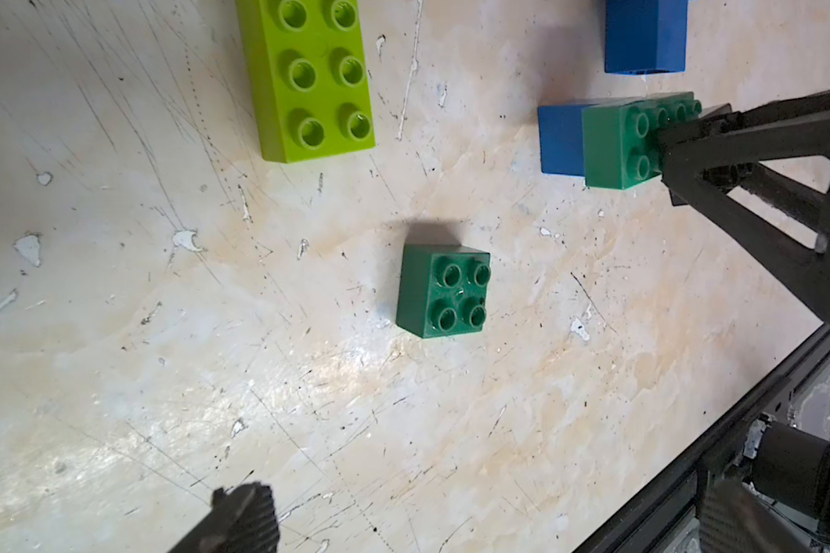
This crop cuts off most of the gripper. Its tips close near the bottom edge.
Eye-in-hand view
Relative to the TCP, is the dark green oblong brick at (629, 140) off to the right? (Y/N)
Y
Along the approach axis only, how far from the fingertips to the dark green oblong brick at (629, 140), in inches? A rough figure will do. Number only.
5
